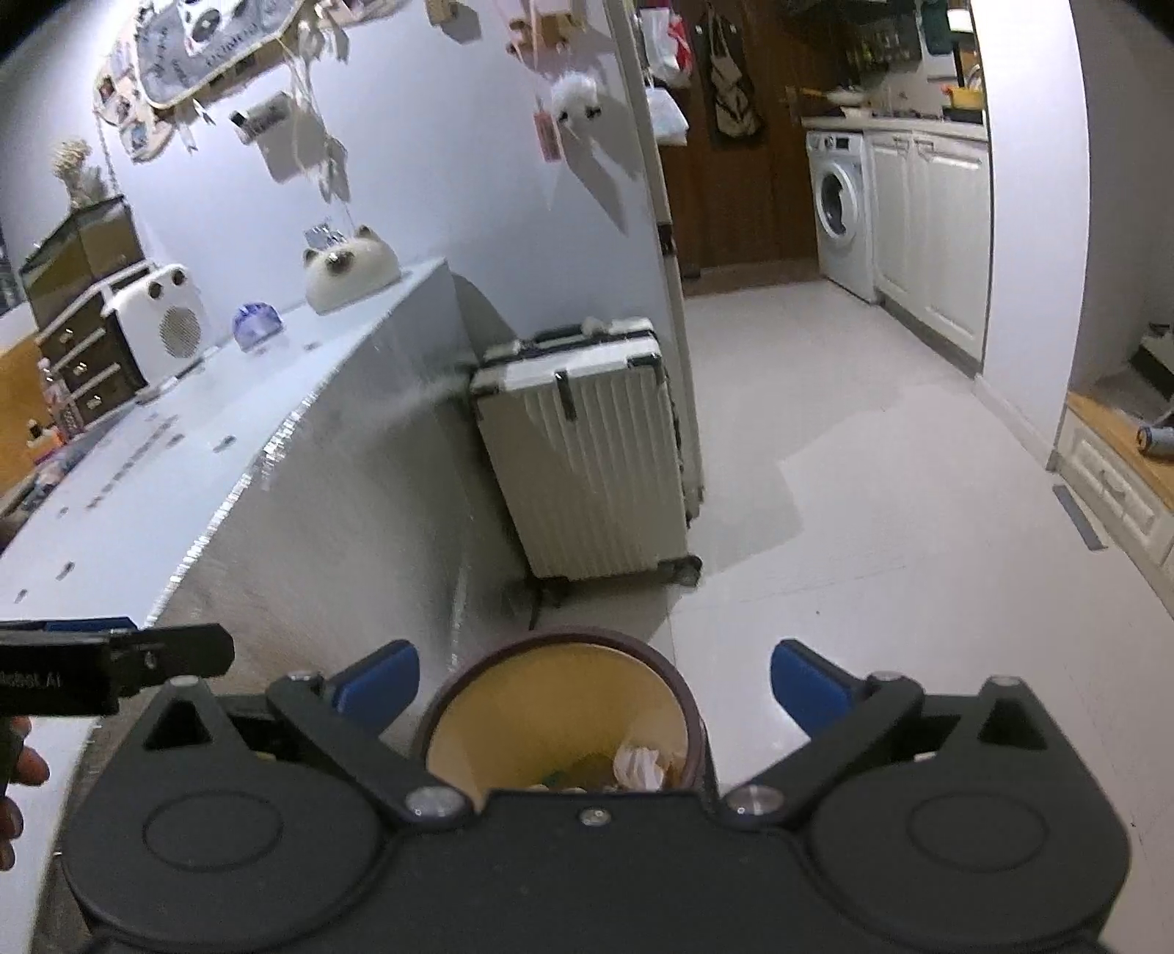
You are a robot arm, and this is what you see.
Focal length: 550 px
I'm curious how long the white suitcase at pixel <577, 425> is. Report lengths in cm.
51.8
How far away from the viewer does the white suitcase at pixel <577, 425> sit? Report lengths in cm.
94.4
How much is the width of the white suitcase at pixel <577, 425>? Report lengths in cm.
33.9
